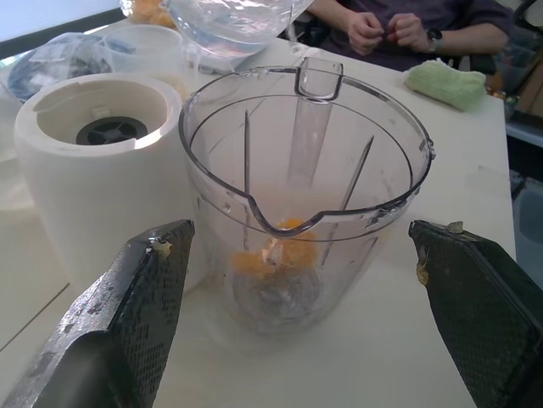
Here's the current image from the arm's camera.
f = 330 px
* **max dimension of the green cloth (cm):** 13.2
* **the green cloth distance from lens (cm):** 57.9
